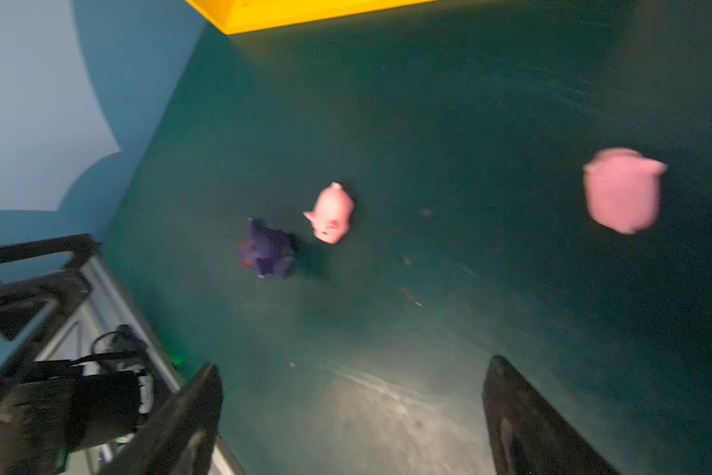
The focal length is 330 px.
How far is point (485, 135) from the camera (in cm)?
25.9
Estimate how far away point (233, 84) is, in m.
0.47
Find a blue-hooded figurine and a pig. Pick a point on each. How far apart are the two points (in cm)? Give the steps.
Blue-hooded figurine: at (265, 248), depth ≈ 27.8 cm
Pig: at (330, 213), depth ≈ 28.5 cm
Offset across the image ≈ 6.1 cm
Depth offset = 28.5 - 27.8 = 0.7 cm
Straight-line distance = sqrt(offset across the image^2 + depth offset^2) = sqrt(6.1^2 + 0.7^2) = 6.1 cm
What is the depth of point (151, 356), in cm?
39.0
